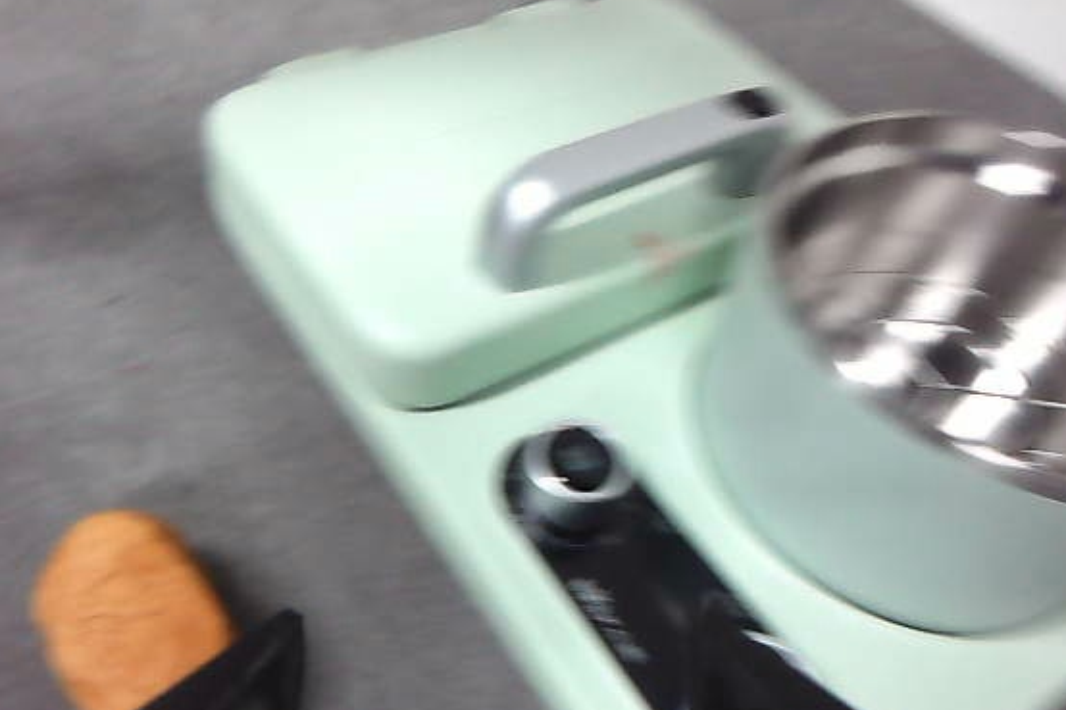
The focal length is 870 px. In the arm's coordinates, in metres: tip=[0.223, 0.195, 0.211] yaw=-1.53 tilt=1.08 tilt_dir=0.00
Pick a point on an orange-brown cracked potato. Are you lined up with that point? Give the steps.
Orange-brown cracked potato: pixel (127, 614)
Spot straight below the gripper: below the picture
Error right in the picture: about -0.101 m
Error up in the picture: about 0.072 m
Picture right, in the arm's axes = (cos(yaw), sin(yaw)) = (cos(-1.53), sin(-1.53)) = (0.041, -0.999)
Picture up, in the arm's axes = (-sin(yaw), cos(yaw)) = (0.999, 0.041)
Move = error right * picture right + error up * picture up = -0.101 * (0.041, -0.999) + 0.072 * (0.999, 0.041) = (0.068, 0.104) m
Goal = tip + move = (0.223, 0.195) + (0.068, 0.104) = (0.291, 0.299) m
Length of the move = sqrt(0.068^2 + 0.104^2) = 0.124 m
Lined up (within 0.02 m)? 0.124 >= 0.02, so no
